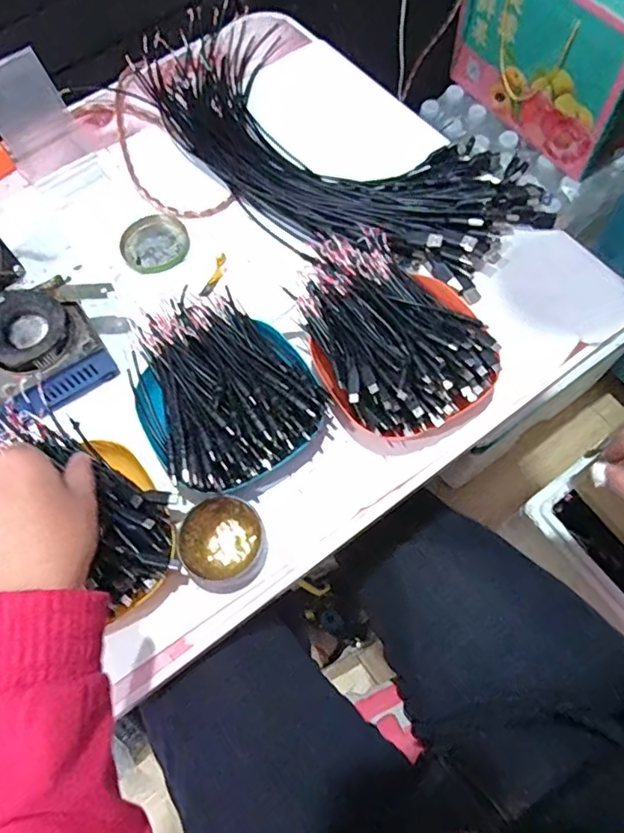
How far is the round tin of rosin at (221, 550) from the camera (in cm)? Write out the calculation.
Endpoints: (221, 496), (221, 593)
True span ≈ 7.3 cm
Span in the image = 593 - 496 = 97 px
Focal length ≈ 570 px
Distance = focal length · true span / span in the image = 570 · 7.3 / 97 = 42.9 cm
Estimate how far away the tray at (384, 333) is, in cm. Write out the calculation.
Endpoints: (316, 240), (463, 410)
True span ≈ 18.6 cm
Span in the image = √((463 - 316)² + (410 - 240)²) = 225 px
Distance = focal length · true span / span in the image = 570 · 18.6 / 225 = 47.1 cm
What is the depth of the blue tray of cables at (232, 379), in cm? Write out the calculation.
Endpoints: (171, 301), (273, 469)
True span ≈ 16.1 cm
Span in the image = √((273 - 171)² + (469 - 301)²) = 197 px
Distance = focal length · true span / span in the image = 570 · 16.1 / 197 = 46.6 cm
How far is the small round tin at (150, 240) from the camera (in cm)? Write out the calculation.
Endpoints: (119, 245), (190, 245)
True span ≈ 7.1 cm
Span in the image = 190 - 119 = 71 px
Distance = focal length · true span / span in the image = 570 · 7.1 / 71 = 57.0 cm
